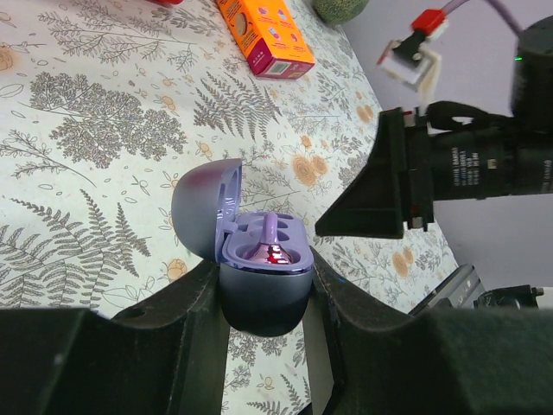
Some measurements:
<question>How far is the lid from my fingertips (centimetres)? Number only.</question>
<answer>6.7</answer>
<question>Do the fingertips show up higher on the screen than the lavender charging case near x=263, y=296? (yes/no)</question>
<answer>Yes.</answer>
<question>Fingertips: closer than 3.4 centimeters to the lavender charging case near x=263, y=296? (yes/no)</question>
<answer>No.</answer>
